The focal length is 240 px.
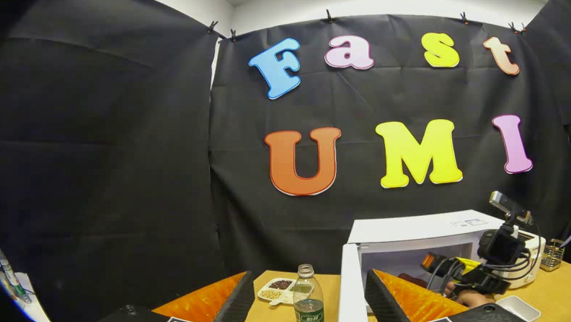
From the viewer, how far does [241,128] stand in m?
1.043

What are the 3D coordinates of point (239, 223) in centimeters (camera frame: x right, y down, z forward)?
(-20.8, 30.8, 97.1)

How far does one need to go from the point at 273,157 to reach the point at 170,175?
44.2 cm

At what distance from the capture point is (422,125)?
818mm

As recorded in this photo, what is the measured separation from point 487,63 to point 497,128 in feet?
1.356

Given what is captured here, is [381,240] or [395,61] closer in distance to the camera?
[381,240]

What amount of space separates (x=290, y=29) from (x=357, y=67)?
0.475 m

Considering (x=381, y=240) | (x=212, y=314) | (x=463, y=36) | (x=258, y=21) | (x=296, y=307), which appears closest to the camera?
(x=212, y=314)

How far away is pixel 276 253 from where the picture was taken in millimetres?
913

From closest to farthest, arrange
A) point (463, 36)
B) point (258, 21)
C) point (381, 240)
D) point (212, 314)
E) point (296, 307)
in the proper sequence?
point (212, 314), point (296, 307), point (381, 240), point (463, 36), point (258, 21)

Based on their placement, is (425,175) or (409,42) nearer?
(425,175)

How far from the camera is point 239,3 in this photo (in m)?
1.683

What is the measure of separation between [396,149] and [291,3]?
1370mm

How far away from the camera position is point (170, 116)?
0.880m

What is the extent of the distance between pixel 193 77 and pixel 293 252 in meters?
1.005

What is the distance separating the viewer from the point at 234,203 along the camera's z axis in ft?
3.254

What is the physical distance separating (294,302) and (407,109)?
892 mm

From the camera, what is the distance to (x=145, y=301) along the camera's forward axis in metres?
0.603

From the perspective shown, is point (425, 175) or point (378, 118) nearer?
point (425, 175)

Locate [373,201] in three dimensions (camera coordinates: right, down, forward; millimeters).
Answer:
(336, 178, 830)

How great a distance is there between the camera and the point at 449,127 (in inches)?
30.56

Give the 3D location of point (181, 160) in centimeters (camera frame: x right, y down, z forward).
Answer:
(-44.1, -0.6, 90.3)

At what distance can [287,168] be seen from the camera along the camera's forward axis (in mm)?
948
